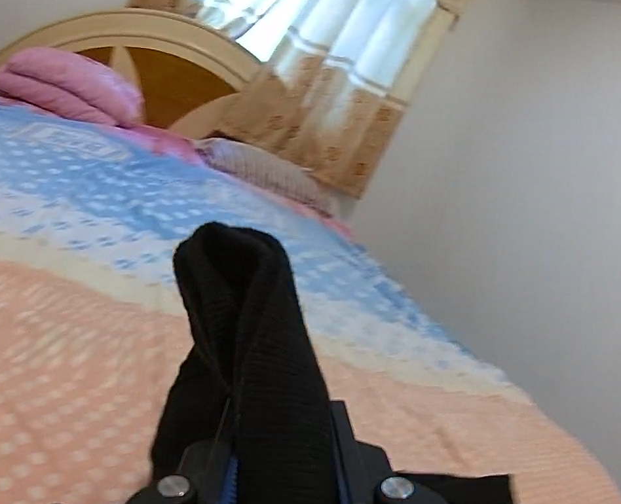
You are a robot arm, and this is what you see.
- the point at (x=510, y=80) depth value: 2.02 m
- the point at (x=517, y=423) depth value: 0.64 m
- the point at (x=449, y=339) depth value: 0.97 m
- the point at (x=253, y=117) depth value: 1.81 m
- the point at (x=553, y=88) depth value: 1.74 m
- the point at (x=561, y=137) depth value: 1.66 m
